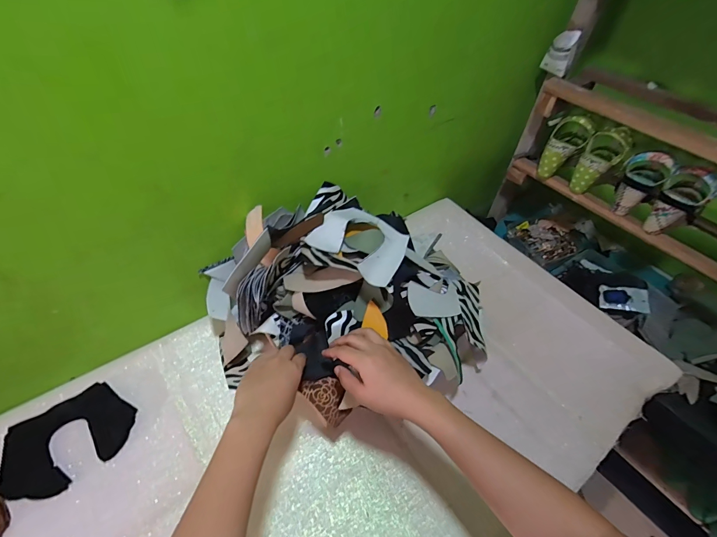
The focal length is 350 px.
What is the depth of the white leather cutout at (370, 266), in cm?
53.4
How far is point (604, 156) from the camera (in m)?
0.75
